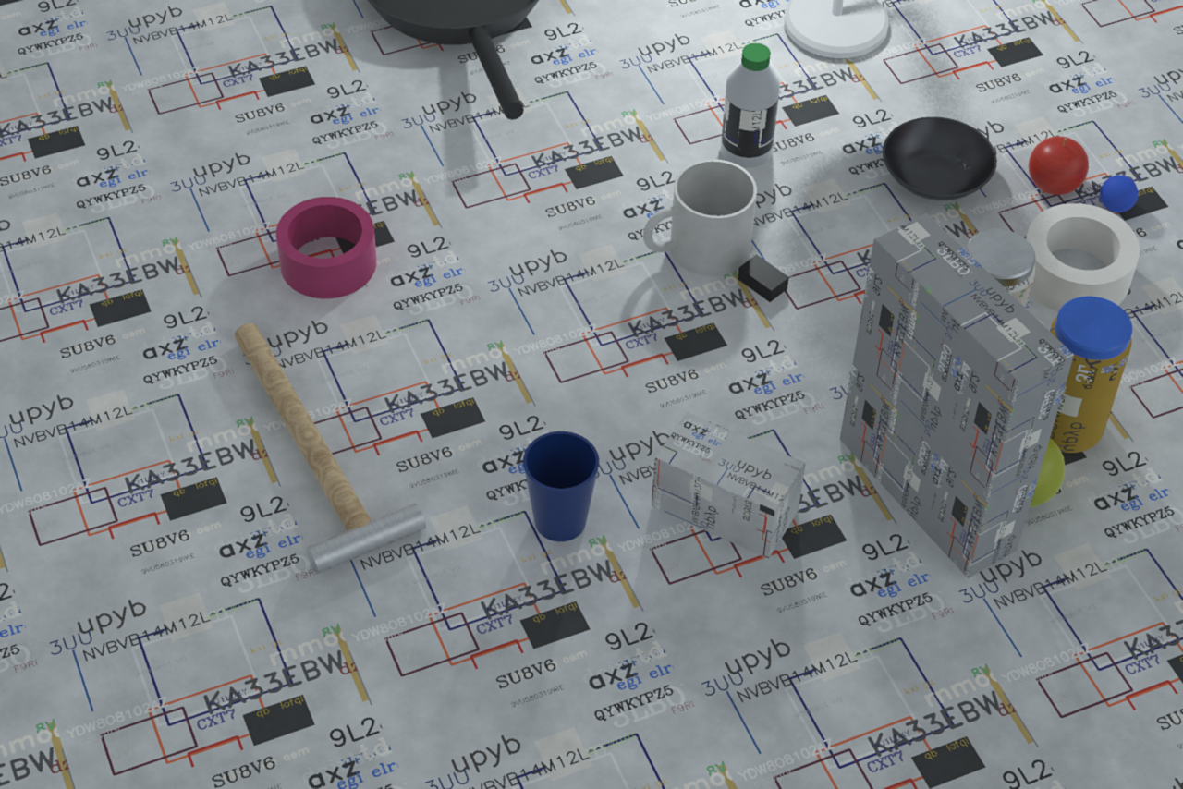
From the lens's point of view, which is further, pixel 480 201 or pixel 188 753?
pixel 480 201

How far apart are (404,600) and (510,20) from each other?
775 millimetres

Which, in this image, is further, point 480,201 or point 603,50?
point 603,50

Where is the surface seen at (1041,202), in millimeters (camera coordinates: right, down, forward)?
(484, -206, 2335)

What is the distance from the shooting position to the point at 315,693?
1926 millimetres

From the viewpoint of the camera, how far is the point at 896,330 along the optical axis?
193.6 cm

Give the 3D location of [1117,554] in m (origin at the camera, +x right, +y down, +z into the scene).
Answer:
(0.495, 0.151, 2.039)

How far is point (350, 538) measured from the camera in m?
2.002

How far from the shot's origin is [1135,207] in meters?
2.333

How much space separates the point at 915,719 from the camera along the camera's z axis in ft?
6.299

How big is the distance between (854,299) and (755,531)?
345 mm

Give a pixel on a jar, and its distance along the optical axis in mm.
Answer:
(1091, 369), 2012 mm

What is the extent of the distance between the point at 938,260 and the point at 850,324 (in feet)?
1.099

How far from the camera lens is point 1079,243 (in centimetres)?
228.4

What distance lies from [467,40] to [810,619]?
0.850 meters

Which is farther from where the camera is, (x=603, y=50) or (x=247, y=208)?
(x=603, y=50)

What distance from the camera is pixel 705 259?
7.342 feet

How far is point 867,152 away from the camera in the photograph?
7.806 feet
